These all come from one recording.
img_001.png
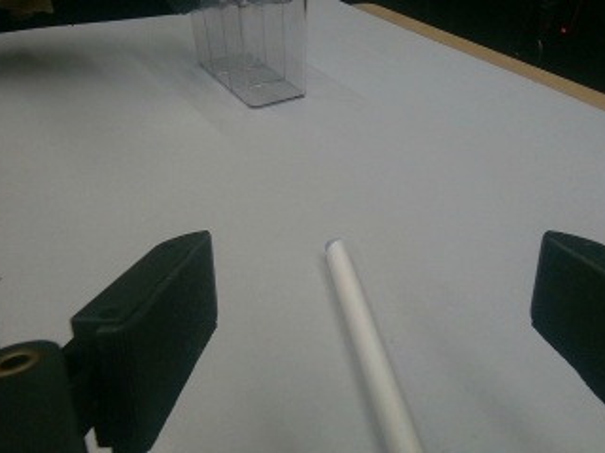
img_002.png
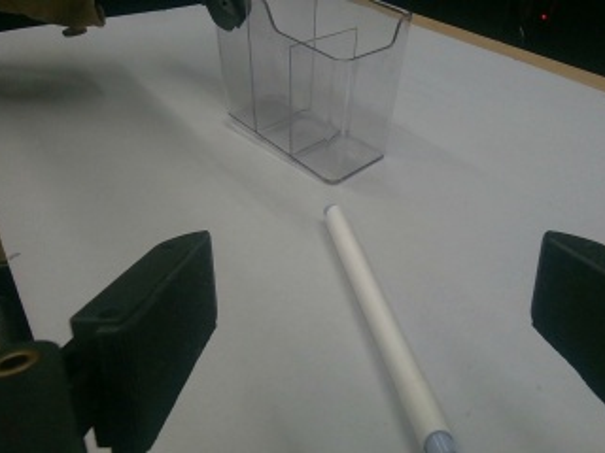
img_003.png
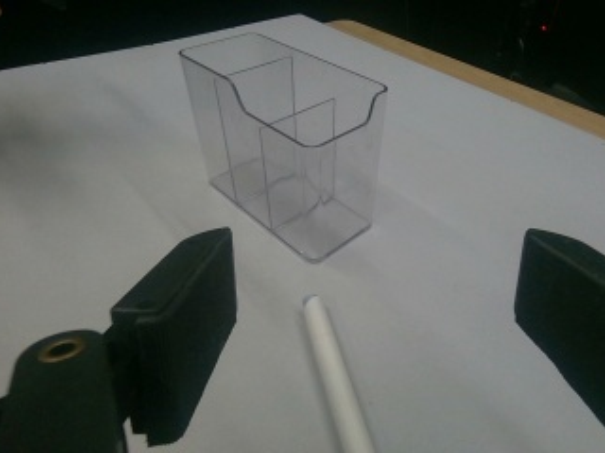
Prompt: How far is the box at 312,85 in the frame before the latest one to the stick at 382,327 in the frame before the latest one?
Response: around 14.6 cm

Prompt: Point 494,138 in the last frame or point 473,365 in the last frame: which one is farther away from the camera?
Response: point 494,138 in the last frame

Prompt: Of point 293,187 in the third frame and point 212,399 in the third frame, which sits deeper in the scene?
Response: point 293,187 in the third frame

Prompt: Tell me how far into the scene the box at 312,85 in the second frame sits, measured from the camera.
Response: around 24.5 cm

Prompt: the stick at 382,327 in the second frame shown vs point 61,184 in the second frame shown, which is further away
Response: point 61,184 in the second frame shown

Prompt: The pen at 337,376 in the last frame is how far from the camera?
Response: around 19.9 cm

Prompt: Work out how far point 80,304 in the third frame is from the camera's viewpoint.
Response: around 24.4 cm

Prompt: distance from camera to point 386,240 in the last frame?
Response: around 28.1 cm

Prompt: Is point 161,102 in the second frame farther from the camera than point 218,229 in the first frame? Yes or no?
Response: yes

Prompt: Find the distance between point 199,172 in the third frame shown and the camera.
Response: around 34.5 cm

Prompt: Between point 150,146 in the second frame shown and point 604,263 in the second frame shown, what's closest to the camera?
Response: point 604,263 in the second frame shown

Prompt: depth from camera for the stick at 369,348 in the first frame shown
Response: around 18.6 cm

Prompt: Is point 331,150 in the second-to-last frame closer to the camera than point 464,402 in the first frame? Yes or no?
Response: no

